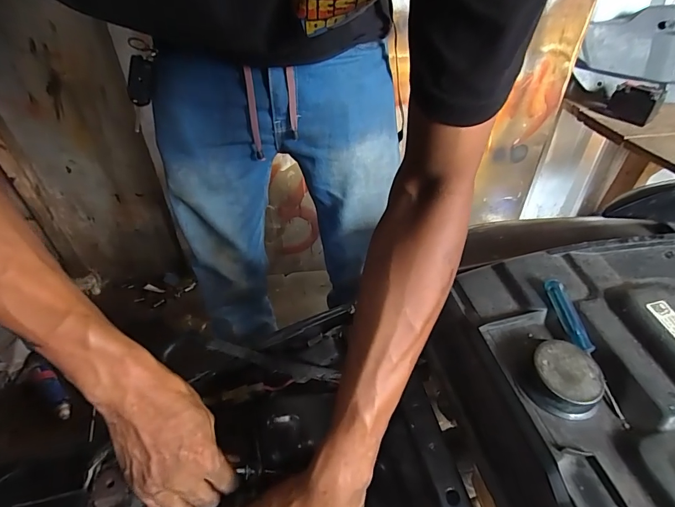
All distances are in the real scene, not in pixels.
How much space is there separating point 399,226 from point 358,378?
0.130 m

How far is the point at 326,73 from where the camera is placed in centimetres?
52.8

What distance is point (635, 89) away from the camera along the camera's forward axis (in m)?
1.079

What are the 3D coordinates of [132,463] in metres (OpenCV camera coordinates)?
(-0.172, 0.176, 0.321)

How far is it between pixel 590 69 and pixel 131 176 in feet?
4.561

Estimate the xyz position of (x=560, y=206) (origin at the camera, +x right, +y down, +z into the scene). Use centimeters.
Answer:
(88.8, -18.9, 152.6)

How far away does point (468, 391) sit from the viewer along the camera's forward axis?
1.165 feet

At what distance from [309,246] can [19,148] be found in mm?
846

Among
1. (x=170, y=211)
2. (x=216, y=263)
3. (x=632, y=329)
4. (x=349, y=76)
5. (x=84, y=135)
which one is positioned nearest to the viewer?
(x=632, y=329)

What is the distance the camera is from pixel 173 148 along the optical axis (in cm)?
55.9

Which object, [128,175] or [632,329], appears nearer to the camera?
[632,329]

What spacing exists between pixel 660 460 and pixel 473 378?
137mm

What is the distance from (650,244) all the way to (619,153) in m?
1.331

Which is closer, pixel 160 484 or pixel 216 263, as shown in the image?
pixel 160 484

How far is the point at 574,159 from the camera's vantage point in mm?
1437

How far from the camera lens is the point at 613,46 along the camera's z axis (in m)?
1.110

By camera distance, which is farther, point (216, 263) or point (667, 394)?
point (216, 263)

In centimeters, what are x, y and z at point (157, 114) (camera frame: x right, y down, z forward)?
(-25.9, -19.9, 55.0)

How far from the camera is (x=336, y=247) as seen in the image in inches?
27.43

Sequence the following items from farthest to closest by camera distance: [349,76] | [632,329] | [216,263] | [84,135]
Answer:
1. [84,135]
2. [216,263]
3. [349,76]
4. [632,329]

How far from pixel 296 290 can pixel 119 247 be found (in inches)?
24.20

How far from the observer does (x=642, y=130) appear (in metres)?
1.085

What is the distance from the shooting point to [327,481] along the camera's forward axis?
0.299 meters
